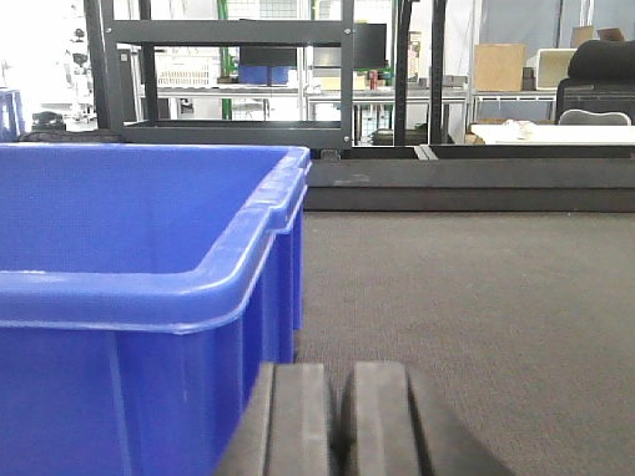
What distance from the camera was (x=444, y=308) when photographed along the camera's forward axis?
621 mm

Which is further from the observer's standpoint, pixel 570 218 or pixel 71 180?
pixel 570 218

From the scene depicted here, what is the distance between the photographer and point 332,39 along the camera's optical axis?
163.6cm

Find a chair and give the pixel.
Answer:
[611,85]

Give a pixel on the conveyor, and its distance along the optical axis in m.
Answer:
(518, 332), 0.563 m

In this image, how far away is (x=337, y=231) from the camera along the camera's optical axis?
0.93 metres

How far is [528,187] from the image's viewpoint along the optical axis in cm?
102.5

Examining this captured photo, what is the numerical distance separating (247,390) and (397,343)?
0.30 meters

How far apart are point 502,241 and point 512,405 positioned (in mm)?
434

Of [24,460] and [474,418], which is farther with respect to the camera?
[474,418]

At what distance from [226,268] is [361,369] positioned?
0.13m

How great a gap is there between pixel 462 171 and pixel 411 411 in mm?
959

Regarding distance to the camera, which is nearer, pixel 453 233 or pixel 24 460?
pixel 24 460

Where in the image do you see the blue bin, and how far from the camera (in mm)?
[105, 322], 212 mm

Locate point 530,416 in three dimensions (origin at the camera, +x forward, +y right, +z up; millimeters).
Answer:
(429, 149, -125)

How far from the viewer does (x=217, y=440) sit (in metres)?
0.24

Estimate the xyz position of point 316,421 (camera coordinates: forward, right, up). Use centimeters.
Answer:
(9.3, 0.0, -2.8)

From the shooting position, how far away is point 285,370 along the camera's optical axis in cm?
10.7

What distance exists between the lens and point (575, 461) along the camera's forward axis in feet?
1.25

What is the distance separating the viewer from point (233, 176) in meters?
0.54
